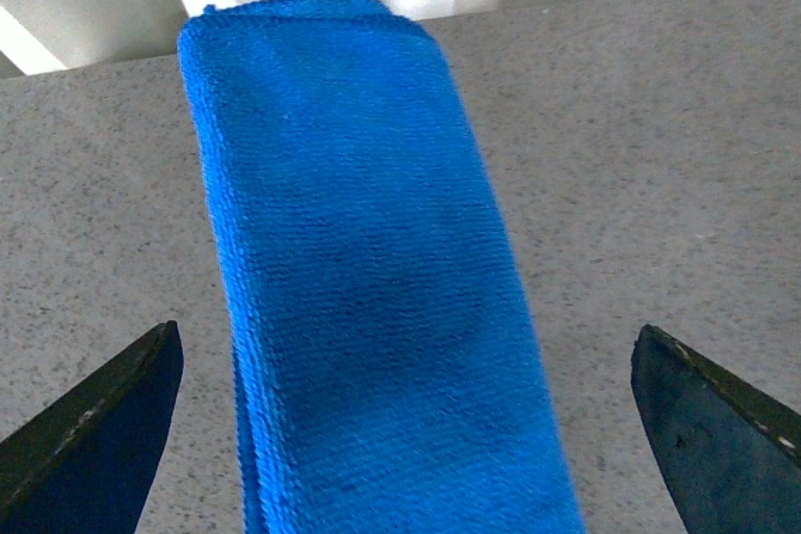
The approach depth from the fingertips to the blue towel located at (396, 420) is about 2.5 centimetres.
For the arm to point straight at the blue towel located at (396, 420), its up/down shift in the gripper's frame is 4.8 centimetres down.
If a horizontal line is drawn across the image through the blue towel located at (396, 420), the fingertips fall above it.
